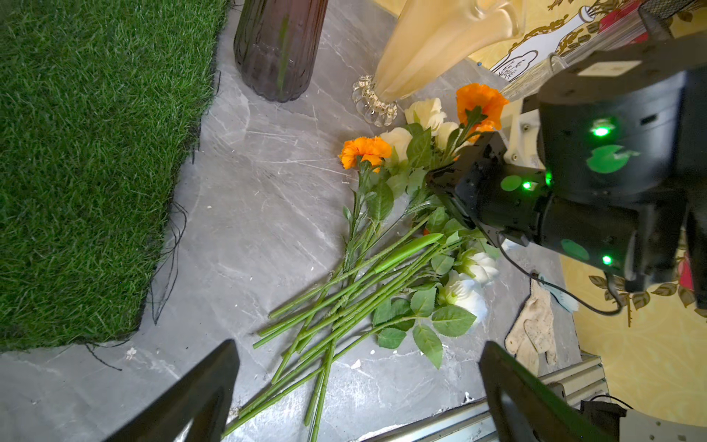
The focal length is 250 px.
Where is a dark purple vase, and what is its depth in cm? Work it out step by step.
Location: (278, 32)
Edges: (235, 36), (316, 53)
Size in pixels = √((316 - 235)² + (53 - 36)²) = 83 px
True size ≈ 9.7 cm
Depth = focal length · true size / size in pixels = 250 · 9.7 / 83 = 29.2 cm
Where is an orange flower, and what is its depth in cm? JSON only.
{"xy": [371, 149], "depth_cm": 35.6}
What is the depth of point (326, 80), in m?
0.41
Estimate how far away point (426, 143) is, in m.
0.38
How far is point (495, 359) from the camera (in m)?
0.08
